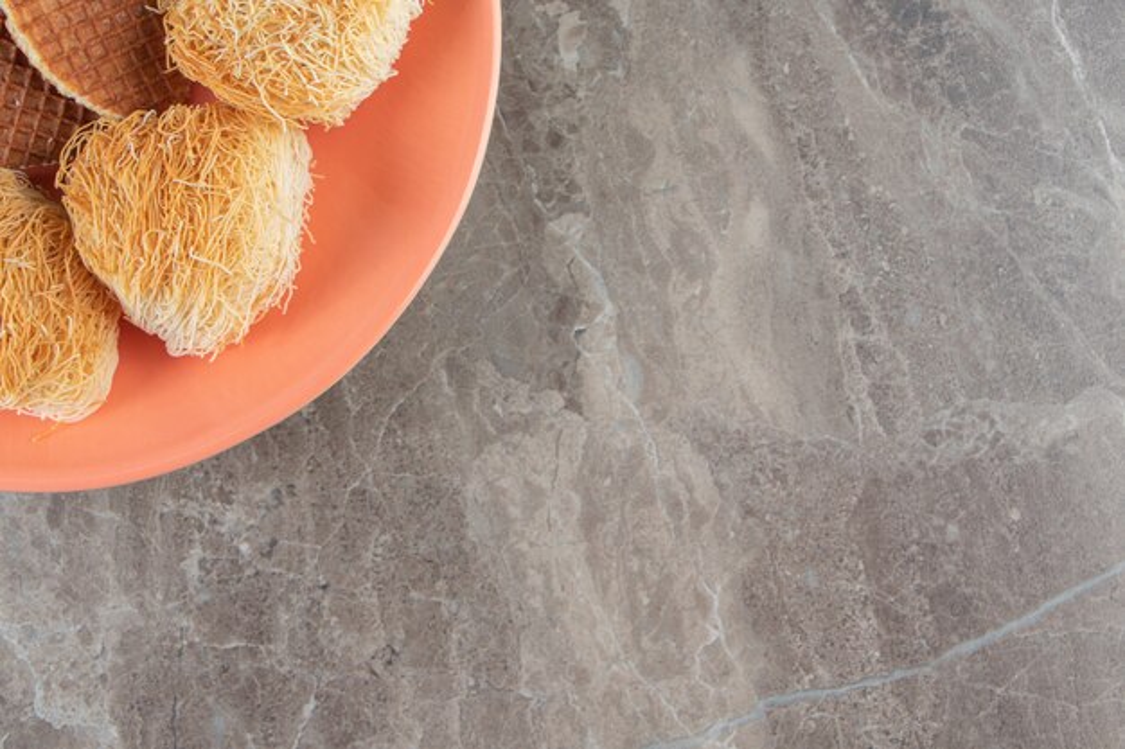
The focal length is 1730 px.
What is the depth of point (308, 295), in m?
0.417
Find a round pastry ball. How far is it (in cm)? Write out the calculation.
Pixel: (191, 218)
Edges: (96, 123), (277, 304)
Size in the image = sqrt((277 - 96)^2 + (304 - 123)^2) = 256 px
Real size ≈ 5.8 cm
Distance = focal length * real size / size in the image = 1730 * 5.8 / 256 = 39.2 cm
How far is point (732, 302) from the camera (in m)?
0.491
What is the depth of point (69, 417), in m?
0.408
